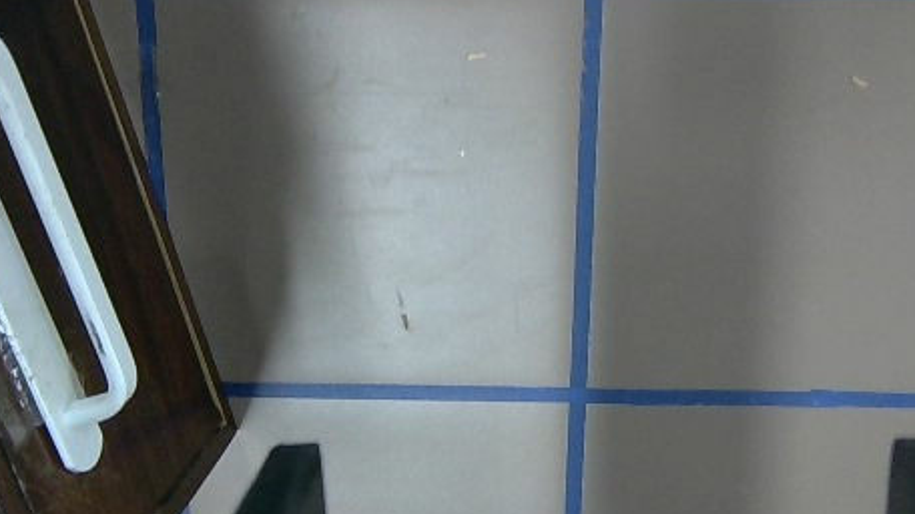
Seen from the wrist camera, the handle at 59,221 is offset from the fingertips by 19.7 cm left.
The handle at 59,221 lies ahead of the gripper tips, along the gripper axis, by 19.5 cm.
